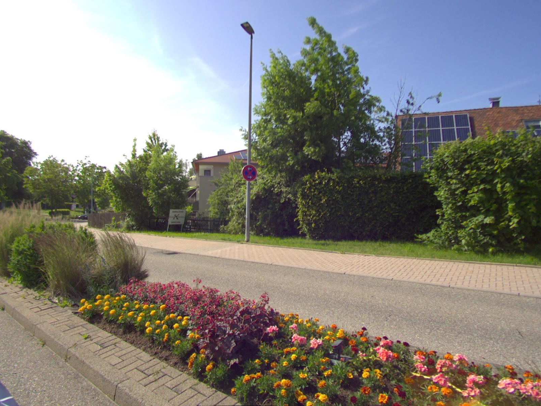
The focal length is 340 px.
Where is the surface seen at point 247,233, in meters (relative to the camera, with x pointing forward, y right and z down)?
(15.24, -1.06, 1.33)

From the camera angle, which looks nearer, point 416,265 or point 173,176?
point 416,265

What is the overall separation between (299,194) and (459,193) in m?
5.12

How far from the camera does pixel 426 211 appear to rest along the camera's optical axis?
11362 mm

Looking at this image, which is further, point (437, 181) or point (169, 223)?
point (169, 223)

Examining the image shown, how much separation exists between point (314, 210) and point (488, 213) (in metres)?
5.09

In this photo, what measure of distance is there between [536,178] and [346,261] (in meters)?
4.59

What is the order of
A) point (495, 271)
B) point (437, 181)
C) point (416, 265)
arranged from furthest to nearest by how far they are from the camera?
point (437, 181), point (416, 265), point (495, 271)

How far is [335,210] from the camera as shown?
11852 millimetres

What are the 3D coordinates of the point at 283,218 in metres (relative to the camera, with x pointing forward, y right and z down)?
(13.69, 0.52, 0.61)

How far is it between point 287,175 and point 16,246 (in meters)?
10.2

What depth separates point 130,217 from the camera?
63.6 feet

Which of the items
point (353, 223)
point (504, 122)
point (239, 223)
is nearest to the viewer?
point (353, 223)

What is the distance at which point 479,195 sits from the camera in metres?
8.79

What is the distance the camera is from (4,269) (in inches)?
248

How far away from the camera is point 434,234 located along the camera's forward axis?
31.6 ft

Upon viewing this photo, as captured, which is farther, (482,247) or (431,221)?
(431,221)

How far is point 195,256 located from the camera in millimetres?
10706

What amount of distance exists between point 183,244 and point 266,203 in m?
3.80

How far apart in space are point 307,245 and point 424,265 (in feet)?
13.6

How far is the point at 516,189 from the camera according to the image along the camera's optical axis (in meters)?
8.02

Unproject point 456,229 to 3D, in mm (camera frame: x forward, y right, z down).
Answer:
(9320, 4900, 688)

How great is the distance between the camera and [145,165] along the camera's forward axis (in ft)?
75.5
